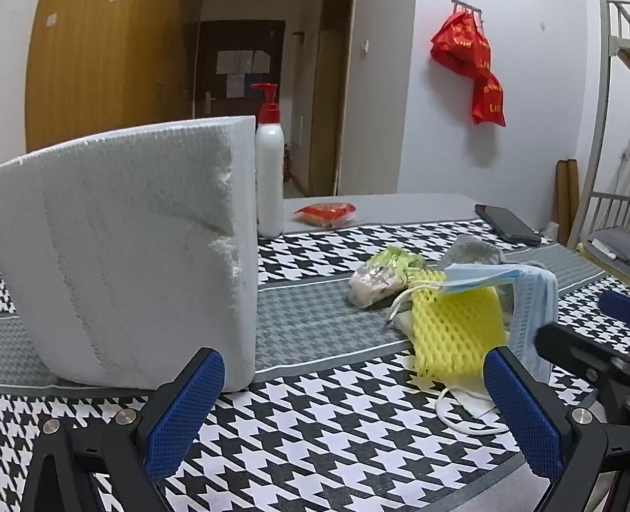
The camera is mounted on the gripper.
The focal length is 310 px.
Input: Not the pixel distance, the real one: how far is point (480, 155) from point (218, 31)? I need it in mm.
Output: 3293 millimeters
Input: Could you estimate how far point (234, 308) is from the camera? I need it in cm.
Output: 16.0 centimeters
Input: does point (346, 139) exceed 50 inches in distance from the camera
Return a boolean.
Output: true
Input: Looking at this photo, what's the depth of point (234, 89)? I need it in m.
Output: 3.290 meters
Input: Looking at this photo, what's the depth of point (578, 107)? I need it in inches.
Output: 58.7 inches
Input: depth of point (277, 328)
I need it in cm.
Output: 25.2 centimeters
